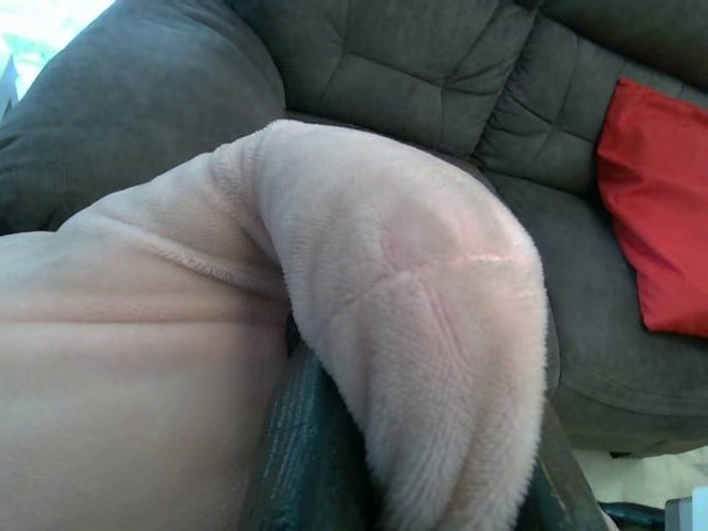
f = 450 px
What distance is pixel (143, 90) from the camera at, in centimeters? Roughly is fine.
43 centimeters
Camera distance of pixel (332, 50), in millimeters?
793 millimeters
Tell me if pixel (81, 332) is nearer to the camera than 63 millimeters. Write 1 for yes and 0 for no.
0
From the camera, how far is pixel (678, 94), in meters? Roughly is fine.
1.04 meters
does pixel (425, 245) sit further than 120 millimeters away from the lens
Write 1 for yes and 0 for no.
0
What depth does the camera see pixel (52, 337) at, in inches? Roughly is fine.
4 inches
